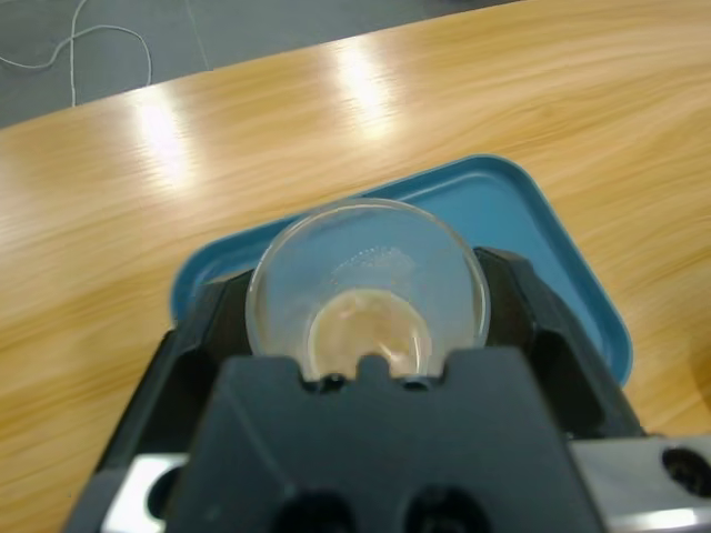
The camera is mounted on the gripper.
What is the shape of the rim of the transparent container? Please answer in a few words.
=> Round, approximately circular.
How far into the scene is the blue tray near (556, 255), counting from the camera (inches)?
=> 8.5 inches
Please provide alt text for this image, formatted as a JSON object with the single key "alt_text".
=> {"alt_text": "A robotic gripper holds a clear cup containing a light brown liquid above a blue tray on a wooden table."}
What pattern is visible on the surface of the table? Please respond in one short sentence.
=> The table surface displays a wavy wood-grain pattern.
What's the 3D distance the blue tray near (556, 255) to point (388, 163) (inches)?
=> 5.1 inches
